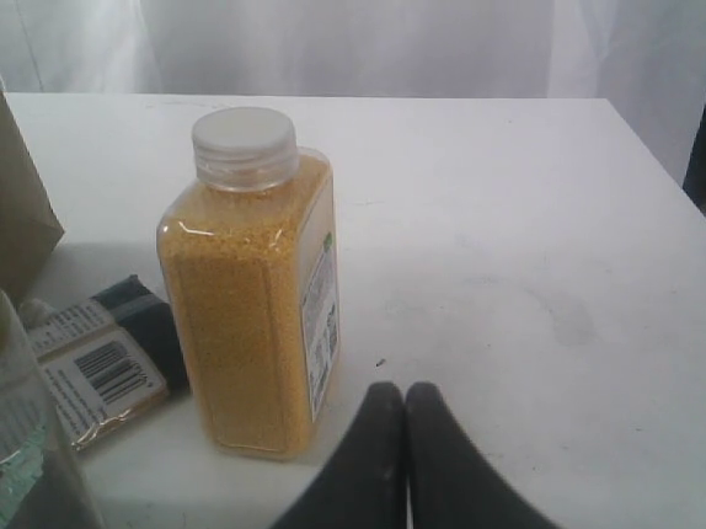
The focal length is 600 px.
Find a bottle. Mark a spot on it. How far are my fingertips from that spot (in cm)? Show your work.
Where the fingertips would meet: pixel (401, 439), depth ≈ 12.0 cm
Bottle: pixel (253, 297), depth ≈ 24.1 cm
Ahead = object depth - fingertip depth = 24.1 - 12.0 = 12.1 cm
Right of the fingertips ≈ -5.7 cm
Down from the fingertips ≈ -2.3 cm
Total distance = sqrt(ahead^2 + right^2 + down^2) = sqrt(12.1^2 + (-5.7)^2 + (-2.3)^2) = 13.6 cm
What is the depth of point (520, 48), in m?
0.74
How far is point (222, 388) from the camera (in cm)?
27.5
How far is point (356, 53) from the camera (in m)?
0.74
